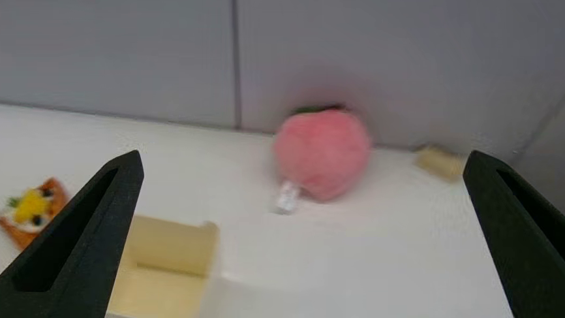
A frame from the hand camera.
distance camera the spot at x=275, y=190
Around 59 cm.
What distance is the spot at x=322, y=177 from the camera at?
55 cm from the camera.
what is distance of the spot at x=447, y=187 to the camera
Roughly 61 cm from the viewpoint.
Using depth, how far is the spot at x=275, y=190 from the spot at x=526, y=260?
I get 50 cm.
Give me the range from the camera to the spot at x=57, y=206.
I'd estimate 49 cm.
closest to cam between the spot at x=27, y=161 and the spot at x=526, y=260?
Pretty sure it's the spot at x=526, y=260.
